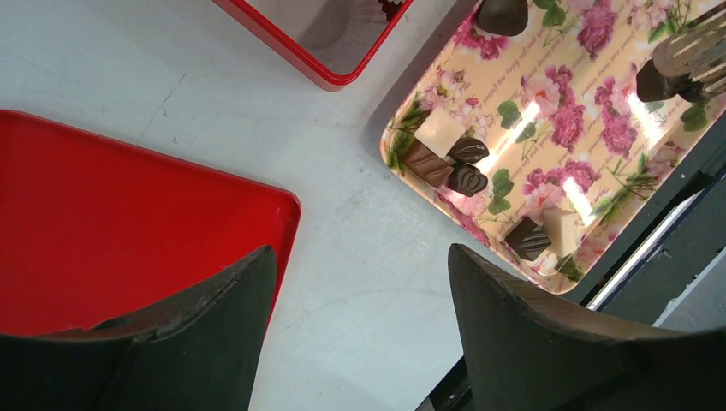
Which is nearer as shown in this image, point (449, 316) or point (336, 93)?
point (336, 93)

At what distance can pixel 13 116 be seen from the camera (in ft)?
0.75

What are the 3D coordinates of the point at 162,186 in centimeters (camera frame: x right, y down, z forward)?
(-14.1, -1.4, 25.4)

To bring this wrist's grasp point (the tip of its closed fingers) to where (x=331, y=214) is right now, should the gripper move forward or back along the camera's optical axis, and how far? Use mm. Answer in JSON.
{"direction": "forward", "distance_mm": 129}

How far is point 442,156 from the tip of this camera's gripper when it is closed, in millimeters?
137

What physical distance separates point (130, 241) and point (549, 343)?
0.907ft

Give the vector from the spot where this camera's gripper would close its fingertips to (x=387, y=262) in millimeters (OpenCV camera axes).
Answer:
(20, 27, 146)

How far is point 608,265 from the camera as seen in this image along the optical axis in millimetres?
330

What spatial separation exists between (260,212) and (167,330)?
20.5 cm

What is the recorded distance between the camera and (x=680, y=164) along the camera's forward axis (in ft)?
1.04

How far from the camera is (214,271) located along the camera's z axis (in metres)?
0.27

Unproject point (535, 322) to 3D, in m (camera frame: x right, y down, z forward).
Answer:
(0.034, 0.023, 0.074)

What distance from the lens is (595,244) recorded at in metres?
0.31

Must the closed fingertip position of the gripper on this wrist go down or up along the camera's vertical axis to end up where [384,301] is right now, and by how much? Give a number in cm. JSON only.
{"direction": "down", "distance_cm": 6.1}

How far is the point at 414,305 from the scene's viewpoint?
0.31 meters

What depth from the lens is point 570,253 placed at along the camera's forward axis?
29.4cm

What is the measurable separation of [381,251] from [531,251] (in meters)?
0.12

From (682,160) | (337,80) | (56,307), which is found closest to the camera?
(337,80)

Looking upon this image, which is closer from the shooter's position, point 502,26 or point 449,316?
point 502,26

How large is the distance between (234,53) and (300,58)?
2.65 inches

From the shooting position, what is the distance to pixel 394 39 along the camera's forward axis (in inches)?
10.13

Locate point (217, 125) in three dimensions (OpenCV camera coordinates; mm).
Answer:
(-101, -55, 251)

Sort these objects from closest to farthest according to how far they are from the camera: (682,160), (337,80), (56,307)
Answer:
(337,80) → (56,307) → (682,160)

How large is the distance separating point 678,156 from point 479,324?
30.4 centimetres

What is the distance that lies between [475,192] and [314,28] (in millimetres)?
162

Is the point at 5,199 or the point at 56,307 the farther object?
the point at 56,307

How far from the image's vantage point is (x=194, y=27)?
9.29 inches
